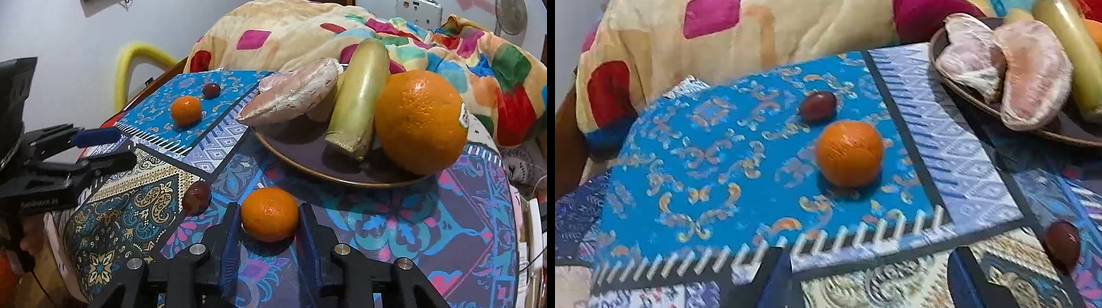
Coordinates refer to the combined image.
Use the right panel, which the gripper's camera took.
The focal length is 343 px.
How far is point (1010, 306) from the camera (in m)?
0.08
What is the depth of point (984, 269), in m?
0.15
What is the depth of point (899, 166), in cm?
19.7
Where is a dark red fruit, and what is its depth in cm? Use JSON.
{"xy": [817, 105], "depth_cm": 22.0}
